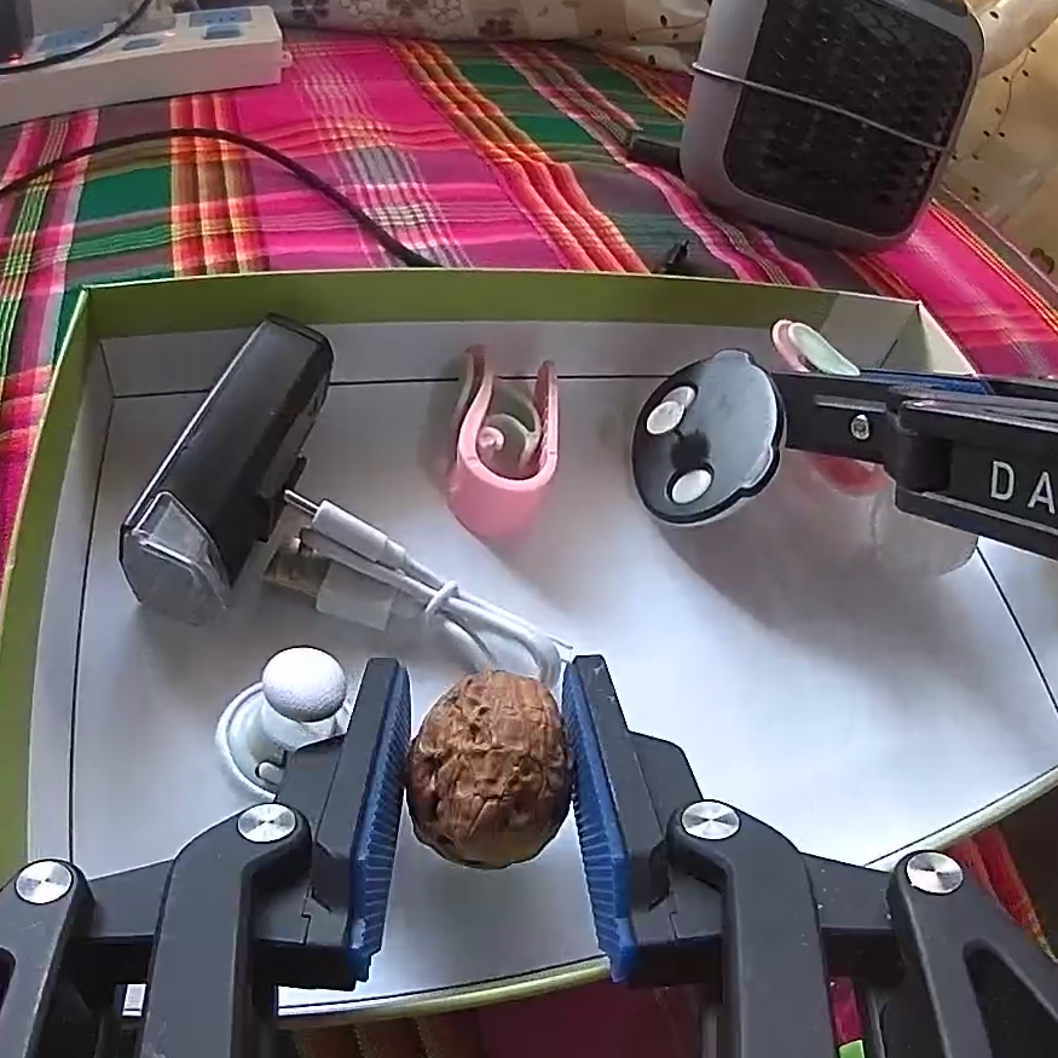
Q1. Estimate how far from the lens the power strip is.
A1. 0.296 metres from the camera.

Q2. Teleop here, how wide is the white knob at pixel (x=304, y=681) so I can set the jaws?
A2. About 0.012 metres.

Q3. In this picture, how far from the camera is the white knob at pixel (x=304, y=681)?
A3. Its depth is about 0.103 metres.

